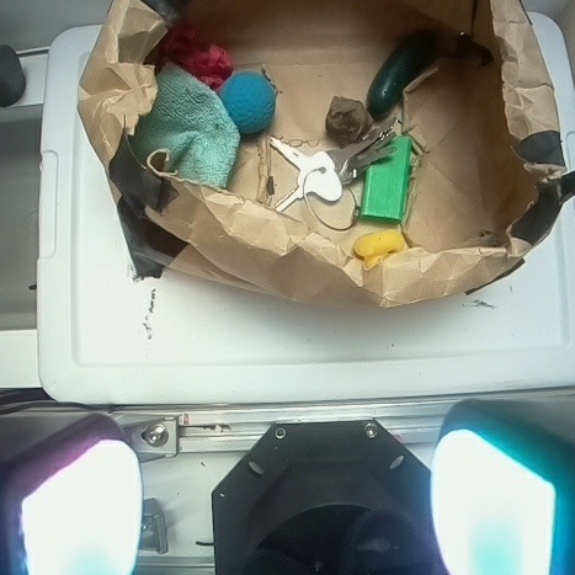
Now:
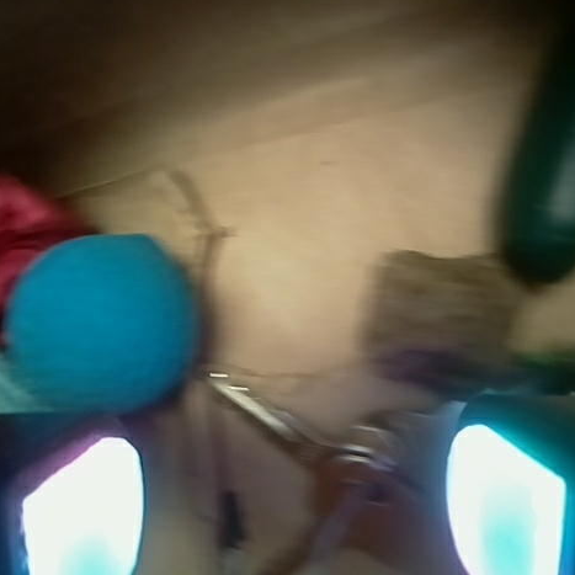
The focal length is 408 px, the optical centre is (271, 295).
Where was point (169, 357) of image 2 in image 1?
[270, 113]
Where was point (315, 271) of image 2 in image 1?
[310, 108]
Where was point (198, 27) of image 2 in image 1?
[284, 20]
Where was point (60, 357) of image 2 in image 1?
[242, 102]
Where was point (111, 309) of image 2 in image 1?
[259, 92]
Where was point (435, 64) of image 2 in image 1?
[356, 52]
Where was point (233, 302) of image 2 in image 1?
[280, 114]
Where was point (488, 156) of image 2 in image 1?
[368, 82]
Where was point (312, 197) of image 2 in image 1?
[312, 85]
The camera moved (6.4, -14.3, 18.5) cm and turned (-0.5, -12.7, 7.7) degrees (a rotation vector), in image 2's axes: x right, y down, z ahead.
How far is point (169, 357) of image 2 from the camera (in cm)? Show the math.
Same point in image 1: (270, 113)
Lens distortion: small
Without the rotation = (270, 113) rotated by (0.5, 12.7, -7.7) degrees = (336, 101)
Shift in y = 101 - 357 = -256 px
Pixels from centre = 101 - 295 = -194 px
Depth = (focal length * move down - pixels from centre * move ahead) / shift = (408 * (-14.3) - (-194) * 18.5) / (-256) = (-5834.4 - (-3589)) / (-256) = -2245.4 / (-256) = 8.8 cm
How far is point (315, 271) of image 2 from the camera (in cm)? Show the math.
Same point in image 1: (310, 108)
Lens distortion: small
Without the rotation = (310, 108) rotated by (0.5, 12.7, -7.7) degrees = (377, 86)
Shift in y = 86 - 271 = -185 px
Pixels from centre = 86 - 295 = -209 px
Depth = (focal length * move down - pixels from centre * move ahead) / shift = (408 * (-14.3) - (-209) * 18.5) / (-185) = (-5834.4 - (-3866.5)) / (-185) = -1967.9 / (-185) = 10.6 cm
